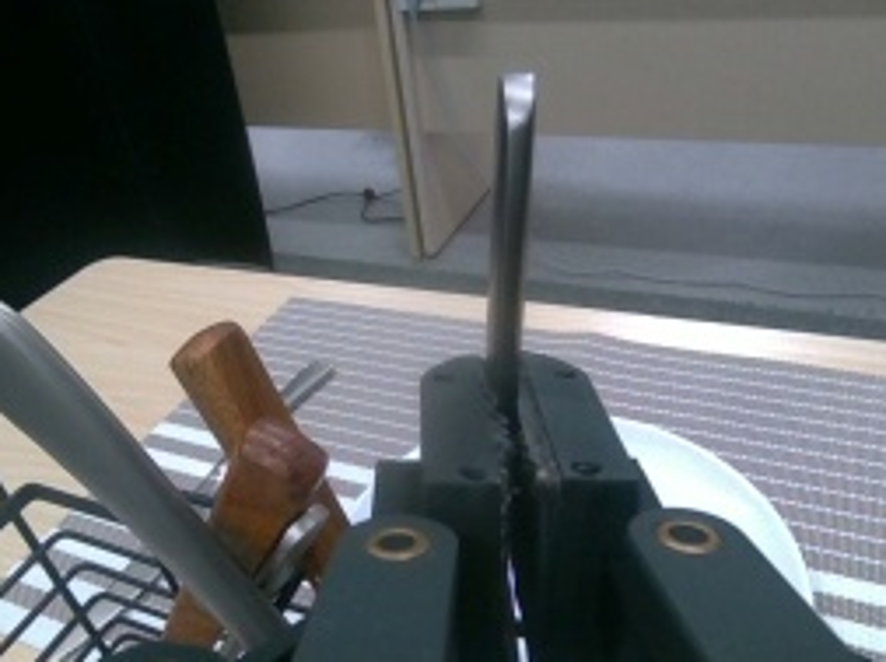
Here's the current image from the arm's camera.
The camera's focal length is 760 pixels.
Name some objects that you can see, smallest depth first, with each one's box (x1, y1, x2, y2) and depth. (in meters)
- brown wooden handle utensil: [165, 322, 350, 644]; 0.134 m
- white plate: [350, 417, 812, 606]; 0.362 m

